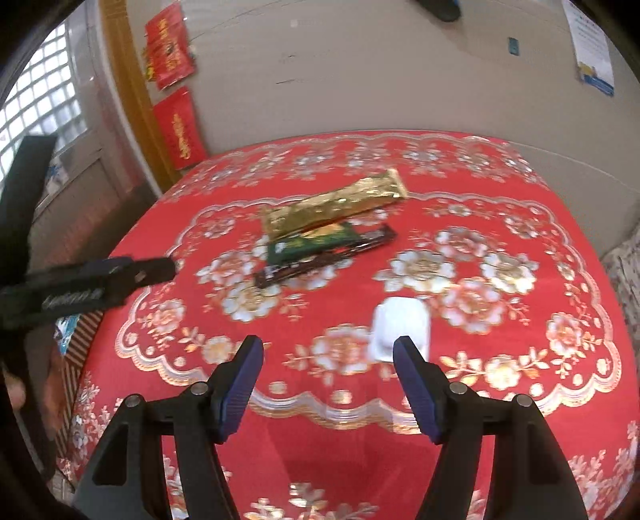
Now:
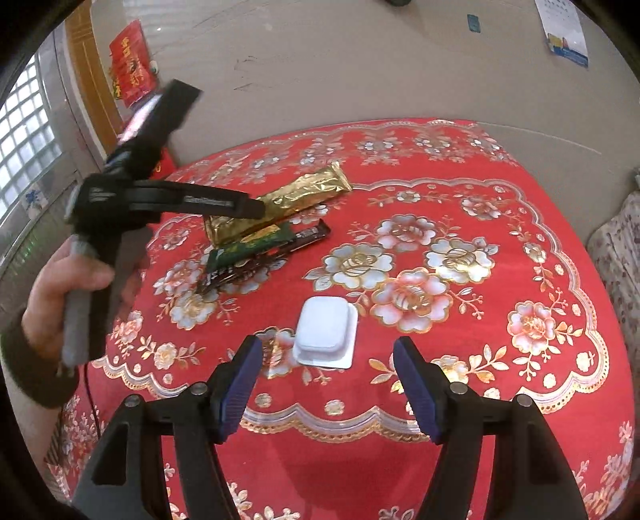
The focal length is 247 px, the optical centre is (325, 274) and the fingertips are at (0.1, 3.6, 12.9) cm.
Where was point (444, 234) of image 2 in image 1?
[494, 248]
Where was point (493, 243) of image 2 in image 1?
[533, 260]
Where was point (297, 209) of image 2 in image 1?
[356, 210]
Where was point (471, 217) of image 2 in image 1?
[513, 235]
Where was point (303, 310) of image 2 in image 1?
[378, 309]
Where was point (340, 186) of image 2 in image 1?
[397, 193]
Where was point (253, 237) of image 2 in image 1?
[317, 234]
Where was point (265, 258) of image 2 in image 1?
[331, 256]
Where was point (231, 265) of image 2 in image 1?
[296, 260]
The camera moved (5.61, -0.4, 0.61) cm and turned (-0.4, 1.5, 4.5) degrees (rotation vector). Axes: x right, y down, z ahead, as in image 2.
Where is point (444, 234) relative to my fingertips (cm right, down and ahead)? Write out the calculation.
In image 1: (494, 248)
Lens distortion: too large to triangulate
Depth: about 21.3 cm
Right of the camera: about 11.3 cm
Down from the camera: about -3.9 cm
Offset = (right, down, depth) - fingertips = (11.3, -3.9, 21.3) - (0.1, 3.6, 12.9) = (11.2, -7.5, 8.4) cm
Would closing now pinch that exact spot? no
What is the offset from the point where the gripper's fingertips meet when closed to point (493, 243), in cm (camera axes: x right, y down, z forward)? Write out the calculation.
In image 1: (533, 260)
Lens distortion: too large to triangulate
Depth: about 19.2 cm
Right of the camera: about 15.8 cm
Down from the camera: about -2.9 cm
Offset = (right, down, depth) - fingertips = (15.8, -2.9, 19.2) - (0.1, 3.6, 12.9) = (15.7, -6.5, 6.3) cm
Would closing now pinch that exact spot? no
